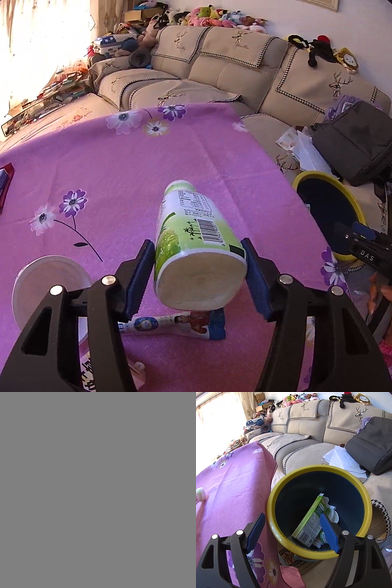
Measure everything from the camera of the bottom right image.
Please tell me the depth of the surface at (329, 531) as seen from the camera.
A. 0.162 m B. 0.084 m C. 0.315 m
B
If I'm looking through this camera, how far away is the beige sofa near (305, 431)?
A. 1.042 m B. 1.562 m
A
In this picture, how far from the camera is the yellow-rimmed dark bin near (278, 485)?
A. 0.105 m B. 0.071 m C. 0.226 m D. 0.154 m
C
Length of the straight line joining the yellow-rimmed dark bin near (278, 485) and the surface at (363, 463)?
A. 1.500 m B. 0.443 m C. 2.759 m D. 0.815 m
B
Estimate the real-world distance between the beige sofa near (305, 431) and the surface at (364, 467).
A. 1.870 m B. 0.940 m
B
How far apart, point to point, are the green carton near (311, 521) and the surface at (329, 531)?
A. 0.331 m B. 0.613 m C. 0.179 m
C
quick q: the surface at (356, 493) under 0.29 m from the cam?
A. Yes B. No
A
Which is farther from the spot the photo was taken from, the surface at (224, 432) or the green carton near (311, 521)?
A. the green carton near (311, 521) B. the surface at (224, 432)
B
